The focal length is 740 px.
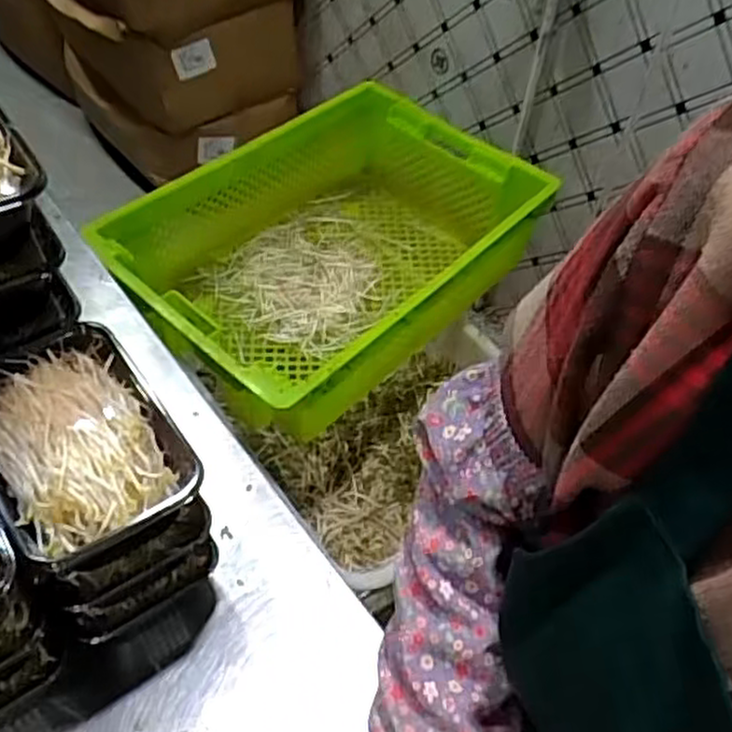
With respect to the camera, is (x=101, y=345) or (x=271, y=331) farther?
(x=271, y=331)

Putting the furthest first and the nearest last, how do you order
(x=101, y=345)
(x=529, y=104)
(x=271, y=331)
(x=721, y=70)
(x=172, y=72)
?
(x=172, y=72)
(x=529, y=104)
(x=721, y=70)
(x=271, y=331)
(x=101, y=345)

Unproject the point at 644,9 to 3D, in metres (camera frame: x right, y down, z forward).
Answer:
(0.495, -0.632, 1.316)

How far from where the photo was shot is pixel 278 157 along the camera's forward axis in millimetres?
1232

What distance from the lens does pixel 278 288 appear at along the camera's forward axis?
1.172 meters

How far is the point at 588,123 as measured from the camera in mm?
1515

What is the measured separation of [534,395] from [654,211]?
4.67 inches

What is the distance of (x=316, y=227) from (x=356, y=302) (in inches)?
7.92

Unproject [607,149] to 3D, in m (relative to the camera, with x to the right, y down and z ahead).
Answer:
(0.494, -0.442, 1.517)

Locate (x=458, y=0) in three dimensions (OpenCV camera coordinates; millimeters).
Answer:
(207, -813, 1649)

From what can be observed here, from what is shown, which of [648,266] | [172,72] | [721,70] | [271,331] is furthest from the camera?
[172,72]

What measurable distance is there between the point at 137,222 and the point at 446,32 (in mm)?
1015

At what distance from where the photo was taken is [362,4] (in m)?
1.879

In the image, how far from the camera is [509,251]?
1158mm

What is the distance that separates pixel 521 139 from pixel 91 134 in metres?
1.444

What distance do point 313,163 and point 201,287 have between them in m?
0.312

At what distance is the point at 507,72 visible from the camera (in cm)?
162.3

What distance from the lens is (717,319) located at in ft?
0.820

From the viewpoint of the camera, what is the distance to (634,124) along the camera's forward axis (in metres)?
1.438

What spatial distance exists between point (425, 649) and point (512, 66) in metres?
1.445

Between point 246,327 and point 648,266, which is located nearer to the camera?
point 648,266

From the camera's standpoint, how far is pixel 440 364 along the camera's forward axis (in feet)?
4.139

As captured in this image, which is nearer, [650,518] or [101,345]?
[650,518]
